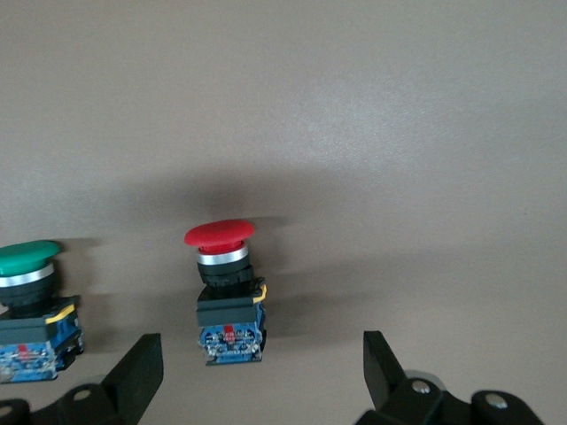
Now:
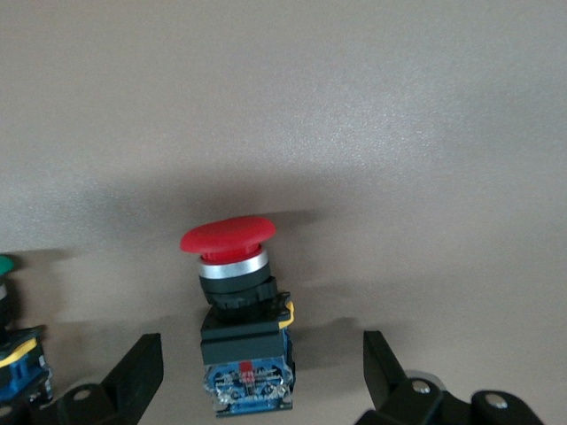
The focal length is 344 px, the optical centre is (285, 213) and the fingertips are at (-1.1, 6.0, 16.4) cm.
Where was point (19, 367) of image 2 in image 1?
[62, 325]
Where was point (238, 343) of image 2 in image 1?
[224, 311]
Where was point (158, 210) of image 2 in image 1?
[168, 210]
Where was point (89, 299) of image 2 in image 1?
[113, 277]
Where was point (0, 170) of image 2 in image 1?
[47, 175]
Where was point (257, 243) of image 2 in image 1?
[240, 240]
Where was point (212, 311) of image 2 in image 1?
[205, 288]
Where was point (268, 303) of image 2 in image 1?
[247, 284]
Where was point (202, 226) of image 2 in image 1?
[200, 226]
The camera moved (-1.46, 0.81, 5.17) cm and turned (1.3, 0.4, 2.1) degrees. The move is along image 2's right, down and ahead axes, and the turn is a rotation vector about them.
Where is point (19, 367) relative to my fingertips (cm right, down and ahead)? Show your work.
In image 1: (62, 325)
Lens distortion: small
With the camera's turn undone = (62, 325) rotated by (-1.3, -0.4, -2.1) degrees = (61, 343)
Shift in x = 61 - 19 = 42 px
Pixels from centre = 61 - 285 = -224 px
Depth = (focal length * move right - pixels from centre * move ahead) / shift = (344 * (-1.46) - (-224) * 5.17) / 42 = (-502.24 - (-1158.08)) / 42 = 655.84 / 42 = 15.6 cm
Right of the camera ≈ -12.2 cm
Down from the camera ≈ 7.1 cm
Offset = (right, down, depth) - fingertips = (-12.2, 7.1, 15.6) - (-1.1, 6.0, 16.4) = (-11.1, 1.1, -0.8) cm
Between the fingers? no
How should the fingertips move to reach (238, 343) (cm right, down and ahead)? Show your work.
In image 1: (224, 311)
Lens distortion: small
With the camera's turn undone = (224, 311) rotated by (-1.3, -0.4, -2.1) degrees = (225, 322)
Shift in y = 322 - 343 = -21 px
Pixels from centre = 322 - 213 = 109 px
Depth = (focal length * move down - pixels from centre * move ahead) / shift = (344 * 0.81 - 109 * 5.17) / (-21) = (278.64 - 563.53) / (-21) = -284.89 / (-21) = 13.6 cm
Right of the camera = (x - centre x) * depth / focal length = (238 - 285) * 13.6 / 344 = -1.9 cm
Down from the camera = (y - centre y) * depth / focal length = (343 - 213) * 13.6 / 344 = 5.1 cm
Offset = (right, down, depth) - fingertips = (-1.9, 5.1, 13.6) - (-1.1, 6.0, 16.4) = (-0.8, -0.9, -2.8) cm
Between the fingers? maybe
